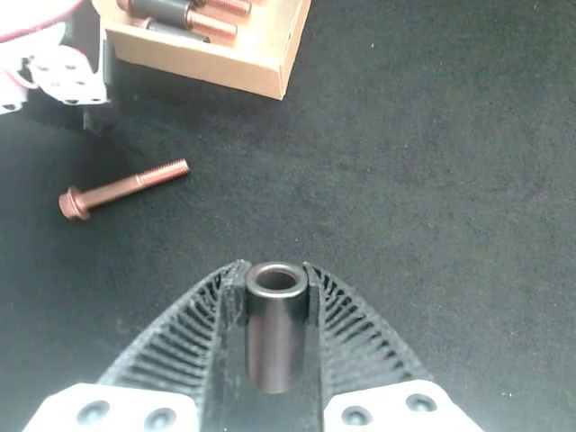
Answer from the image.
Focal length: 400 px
<question>Not the length, the width: how wide is the dark cylindrical sleeve at (274,328), in millimeters?</question>
<answer>18</answer>
<question>In the real world, how long is the dark cylindrical sleeve at (274,328), in millimeters?</question>
<answer>43</answer>
